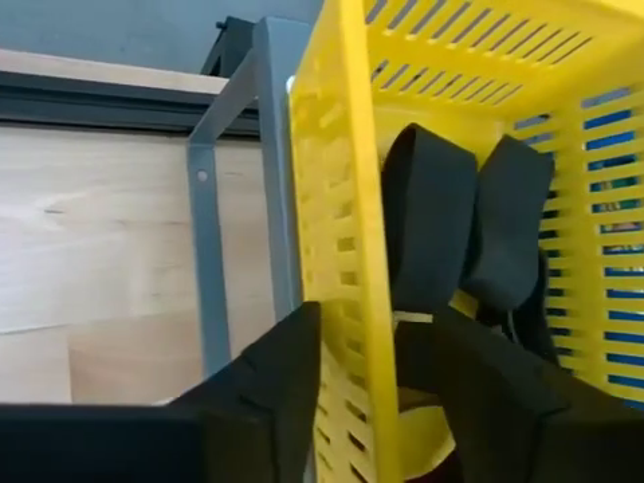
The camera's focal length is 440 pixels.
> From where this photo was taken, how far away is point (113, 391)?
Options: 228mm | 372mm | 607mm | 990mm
228mm
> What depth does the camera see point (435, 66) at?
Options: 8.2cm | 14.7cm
14.7cm
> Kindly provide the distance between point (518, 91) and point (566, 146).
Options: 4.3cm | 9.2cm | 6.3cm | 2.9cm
2.9cm
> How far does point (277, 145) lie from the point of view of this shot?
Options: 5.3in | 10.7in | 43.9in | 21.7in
5.3in
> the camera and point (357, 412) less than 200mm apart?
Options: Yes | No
Yes
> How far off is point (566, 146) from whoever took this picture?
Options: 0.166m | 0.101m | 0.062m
0.166m
